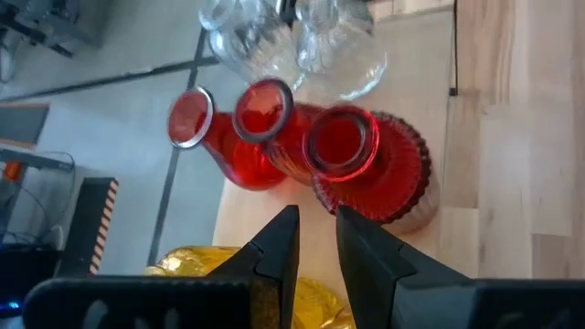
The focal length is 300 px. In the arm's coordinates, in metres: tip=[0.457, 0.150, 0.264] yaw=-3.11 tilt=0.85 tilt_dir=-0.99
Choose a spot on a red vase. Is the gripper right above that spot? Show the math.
Red vase: at (199, 124)
Where the gripper would land: (427, 254)
Offset right in the image ≈ -0.093 m
Offset up in the image ≈ 0.072 m
Image right, in the arm's axes = (cos(yaw), sin(yaw)) = (cos(-3.11), sin(-3.11)) = (-1.000, -0.032)
Image up, in the arm's axes = (-sin(yaw), cos(yaw)) = (0.032, -1.000)
Move = offset right × image right + offset up × image up = -0.093 × (-1.000, -0.032) + 0.072 × (0.032, -1.000) = (0.095, -0.069) m
Goal = tip + move = (0.457, 0.150) + (0.095, -0.069) = (0.552, 0.081) m
Distance to move = √(0.095² + (-0.069)²) = 0.117 m
Lined up (within 0.02 m)? 0.117 ≥ 0.02, so no
